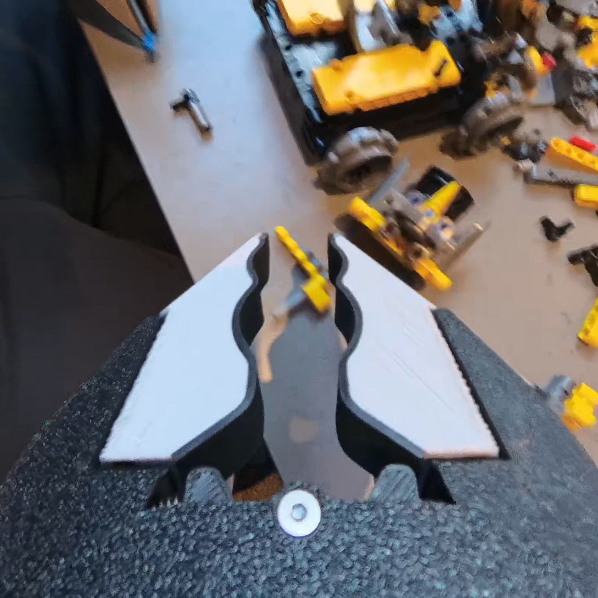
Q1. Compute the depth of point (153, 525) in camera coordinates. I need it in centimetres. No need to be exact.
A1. 5 centimeters

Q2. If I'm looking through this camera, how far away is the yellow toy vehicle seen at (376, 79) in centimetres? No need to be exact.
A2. 17 centimeters

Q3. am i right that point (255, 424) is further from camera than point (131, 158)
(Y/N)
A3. N

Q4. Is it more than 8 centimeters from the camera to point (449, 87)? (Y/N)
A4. Y

